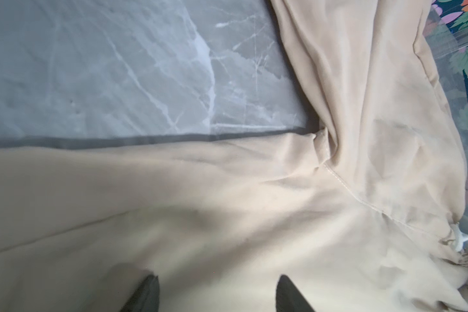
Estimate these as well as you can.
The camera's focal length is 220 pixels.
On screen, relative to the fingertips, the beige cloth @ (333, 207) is higher.
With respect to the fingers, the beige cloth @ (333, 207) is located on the right.
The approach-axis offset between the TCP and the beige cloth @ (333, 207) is 7 centimetres.
